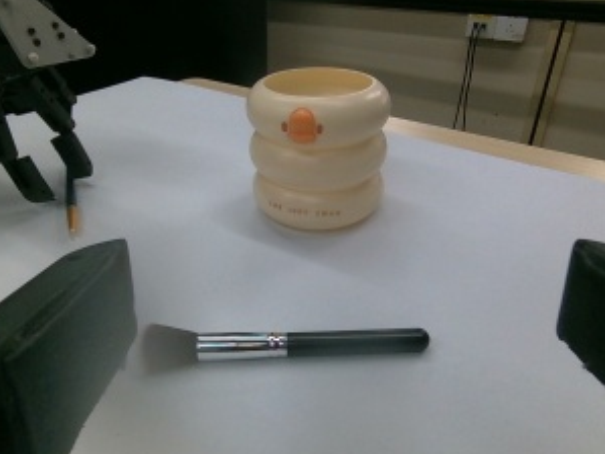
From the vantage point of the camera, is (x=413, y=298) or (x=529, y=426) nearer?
(x=529, y=426)

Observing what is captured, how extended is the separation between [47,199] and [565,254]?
0.39m

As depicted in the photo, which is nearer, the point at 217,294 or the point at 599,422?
the point at 599,422

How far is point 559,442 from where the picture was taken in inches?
7.35

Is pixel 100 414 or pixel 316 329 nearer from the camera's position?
pixel 100 414

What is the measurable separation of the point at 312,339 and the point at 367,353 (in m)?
0.03

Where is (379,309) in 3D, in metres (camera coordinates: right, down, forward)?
(0.045, 0.048, 0.258)

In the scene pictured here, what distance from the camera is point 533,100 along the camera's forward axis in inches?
54.41

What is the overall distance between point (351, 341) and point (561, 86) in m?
1.43

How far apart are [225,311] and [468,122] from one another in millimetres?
1460

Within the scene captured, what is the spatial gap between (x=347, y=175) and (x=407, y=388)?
144 mm

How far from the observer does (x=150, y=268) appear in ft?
0.96

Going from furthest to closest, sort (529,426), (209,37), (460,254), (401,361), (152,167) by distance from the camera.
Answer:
(209,37) → (152,167) → (460,254) → (401,361) → (529,426)

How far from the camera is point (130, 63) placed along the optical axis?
142.1cm

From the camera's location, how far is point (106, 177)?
41.1 centimetres

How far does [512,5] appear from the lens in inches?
38.55

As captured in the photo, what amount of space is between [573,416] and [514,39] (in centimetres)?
139.3

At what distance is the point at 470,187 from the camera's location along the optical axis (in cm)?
38.0

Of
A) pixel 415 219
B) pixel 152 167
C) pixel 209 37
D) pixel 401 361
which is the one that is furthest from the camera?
pixel 209 37

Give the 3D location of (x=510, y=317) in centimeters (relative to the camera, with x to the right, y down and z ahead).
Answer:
(11.9, 5.1, 24.9)

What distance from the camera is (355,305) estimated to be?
26.1cm

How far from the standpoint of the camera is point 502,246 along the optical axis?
12.13 inches

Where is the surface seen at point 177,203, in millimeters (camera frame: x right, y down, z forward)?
(-104, -19, 365)
